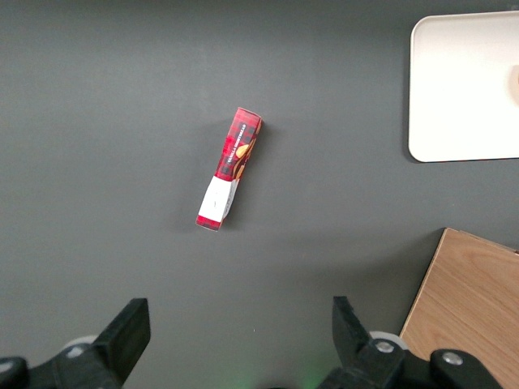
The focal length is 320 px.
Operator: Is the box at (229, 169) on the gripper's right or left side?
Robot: left
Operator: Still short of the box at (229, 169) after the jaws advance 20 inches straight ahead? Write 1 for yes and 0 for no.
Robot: 0
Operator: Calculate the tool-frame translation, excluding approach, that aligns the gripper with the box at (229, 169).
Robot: left: 1.6 inches, then up: 1.6 inches
